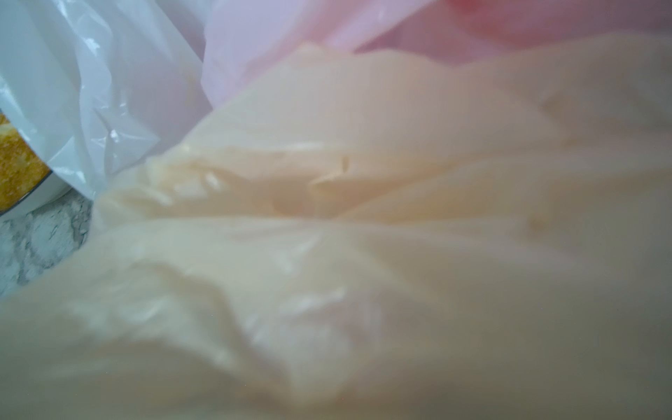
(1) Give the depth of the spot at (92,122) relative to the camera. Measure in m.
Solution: 0.189m.
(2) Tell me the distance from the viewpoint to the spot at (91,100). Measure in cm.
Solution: 18.4cm.
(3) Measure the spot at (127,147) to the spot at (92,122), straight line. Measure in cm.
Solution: 3.0cm.
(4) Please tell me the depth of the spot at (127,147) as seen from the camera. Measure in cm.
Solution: 19.4cm.
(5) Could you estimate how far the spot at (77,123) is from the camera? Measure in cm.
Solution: 19.2cm.
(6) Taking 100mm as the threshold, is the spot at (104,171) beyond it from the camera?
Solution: Yep.
